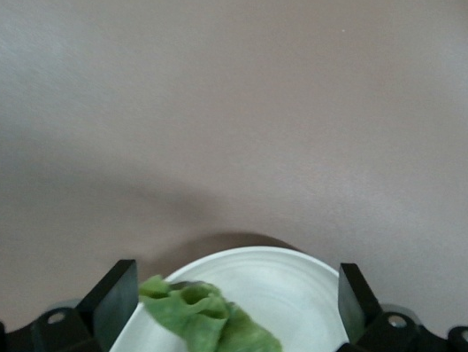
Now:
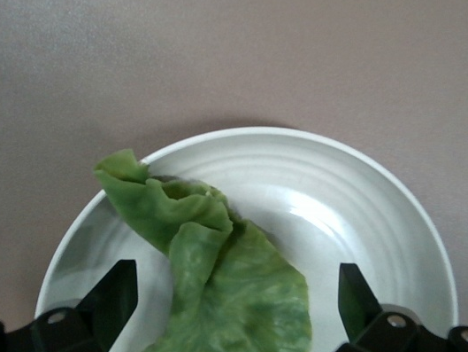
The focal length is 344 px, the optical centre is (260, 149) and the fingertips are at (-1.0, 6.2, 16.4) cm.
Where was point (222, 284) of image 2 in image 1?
out of view
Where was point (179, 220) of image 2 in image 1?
[191, 314]
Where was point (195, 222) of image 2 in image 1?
[203, 314]
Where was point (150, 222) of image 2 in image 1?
[172, 318]
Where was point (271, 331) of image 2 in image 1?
out of view
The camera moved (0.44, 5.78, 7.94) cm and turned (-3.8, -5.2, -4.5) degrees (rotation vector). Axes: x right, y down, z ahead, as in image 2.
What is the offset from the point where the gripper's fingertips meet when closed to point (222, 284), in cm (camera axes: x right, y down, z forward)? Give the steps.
In image 1: out of view, so can't triangulate
Depth by eye ≈ 16.2 cm
Right of the camera = (x − centre x) × depth ÷ focal length = (222 − 260) × 16.2 ÷ 344 = -1.8 cm
Down from the camera = (y − centre y) × depth ÷ focal length = (284 − 149) × 16.2 ÷ 344 = 6.4 cm
From the fingertips = (right, down, depth) − fingertips = (-1.8, 6.4, 16.2) − (-1.0, 6.2, 16.4) = (-0.8, 0.2, -0.2) cm
Between the fingers? yes
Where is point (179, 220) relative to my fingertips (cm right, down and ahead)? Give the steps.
In image 1: (191, 314)
Lens distortion: small
Corrected for the turn = (191, 314) rotated by (3.8, 5.2, 4.5) degrees = (213, 280)
Parallax in y = 280 − 220 = 60 px
Pixels from centre = 280 − 149 = 131 px
Depth = (focal length × move down − pixels from centre × move ahead) ÷ parallax = (344 × 5.78 − 131 × 7.94) ÷ 60 = (1988.32 − 1040.14) ÷ 60 = 948.18 ÷ 60 = 15.8 cm
Right of the camera = (x − centre x) × depth ÷ focal length = (179 − 260) × 15.8 ÷ 344 = -3.7 cm
Down from the camera = (y − centre y) × depth ÷ focal length = (220 − 149) × 15.8 ÷ 344 = 3.3 cm
From the fingertips = (right, down, depth) − fingertips = (-3.7, 3.3, 15.8) − (-1.0, 6.2, 16.4) = (-2.7, -2.9, -0.6) cm
Between the fingers? no
